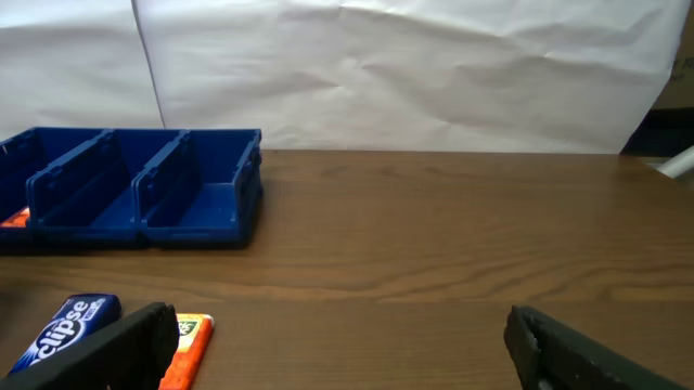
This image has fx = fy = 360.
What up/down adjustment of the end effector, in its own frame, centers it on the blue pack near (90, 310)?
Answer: 13.3 cm down
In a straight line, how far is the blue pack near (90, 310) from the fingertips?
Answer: roughly 27.1 cm
